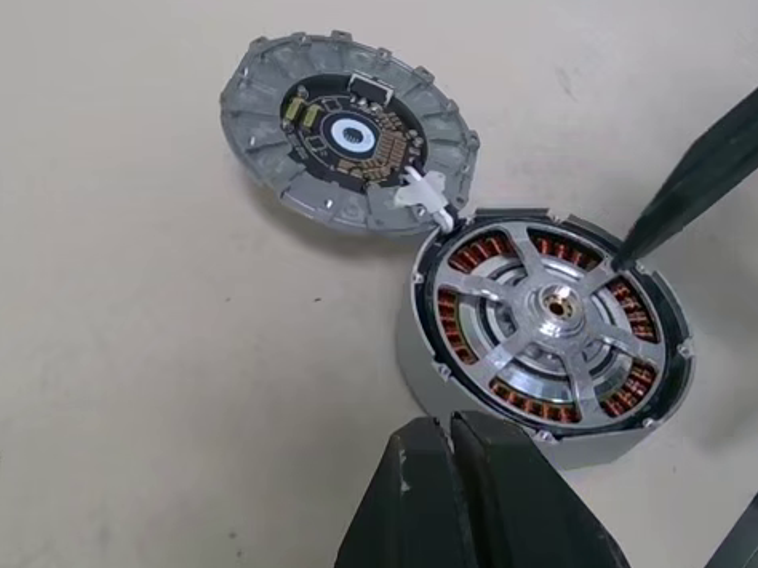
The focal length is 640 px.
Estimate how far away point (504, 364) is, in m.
0.189
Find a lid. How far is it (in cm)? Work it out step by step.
Location: (349, 132)
Edges: (232, 79), (467, 191)
Size in the image = √((467 - 232)² + (191 - 79)²) = 260 px
True size ≈ 9.0 cm
Distance = focal length · true size / size in the image = 640 · 9.0 / 260 = 22.2 cm
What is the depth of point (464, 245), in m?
0.210
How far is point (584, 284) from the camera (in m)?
0.211
